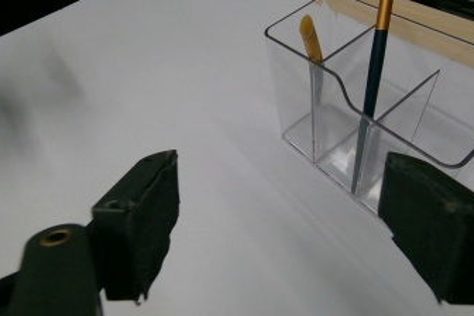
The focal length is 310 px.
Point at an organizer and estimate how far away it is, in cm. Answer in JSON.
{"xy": [456, 88], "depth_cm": 17.1}
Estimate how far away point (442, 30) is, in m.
0.348
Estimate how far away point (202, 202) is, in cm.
24.0
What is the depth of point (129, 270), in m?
0.067
